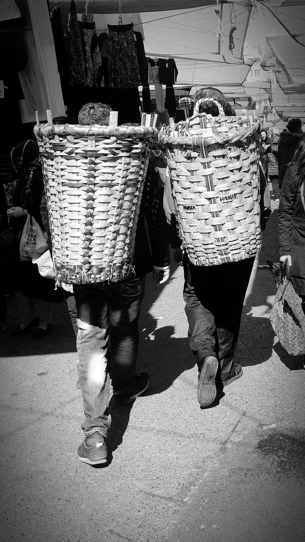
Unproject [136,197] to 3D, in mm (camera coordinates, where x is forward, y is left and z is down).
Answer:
(2393, 84, -388)

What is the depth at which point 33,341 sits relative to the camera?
468cm

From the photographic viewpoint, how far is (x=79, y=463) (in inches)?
105

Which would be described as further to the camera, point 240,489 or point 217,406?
point 217,406

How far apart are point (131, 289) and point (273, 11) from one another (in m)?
6.52

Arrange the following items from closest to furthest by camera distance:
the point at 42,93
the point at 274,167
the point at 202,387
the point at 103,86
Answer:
the point at 202,387
the point at 42,93
the point at 103,86
the point at 274,167

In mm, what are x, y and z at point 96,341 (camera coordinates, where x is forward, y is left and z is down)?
(2623, 325, 406)

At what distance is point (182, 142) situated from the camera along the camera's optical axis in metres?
2.33

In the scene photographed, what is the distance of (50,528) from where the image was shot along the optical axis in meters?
2.19

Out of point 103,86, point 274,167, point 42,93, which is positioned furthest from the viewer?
point 274,167

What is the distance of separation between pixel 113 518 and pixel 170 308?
3140 mm

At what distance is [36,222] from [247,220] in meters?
2.47

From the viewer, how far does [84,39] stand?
537 centimetres

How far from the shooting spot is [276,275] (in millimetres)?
3471

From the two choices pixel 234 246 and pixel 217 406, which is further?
pixel 217 406

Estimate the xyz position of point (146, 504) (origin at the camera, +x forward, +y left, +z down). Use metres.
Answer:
(2.28, 0.03, 1.17)

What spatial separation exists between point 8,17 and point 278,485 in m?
4.54

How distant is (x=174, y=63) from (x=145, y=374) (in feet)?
21.5

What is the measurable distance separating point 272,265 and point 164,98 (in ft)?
19.2

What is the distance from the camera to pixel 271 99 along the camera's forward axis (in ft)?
53.0

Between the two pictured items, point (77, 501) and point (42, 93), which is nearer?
point (77, 501)

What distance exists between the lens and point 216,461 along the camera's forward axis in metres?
2.55

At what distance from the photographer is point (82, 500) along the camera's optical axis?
2.36 meters
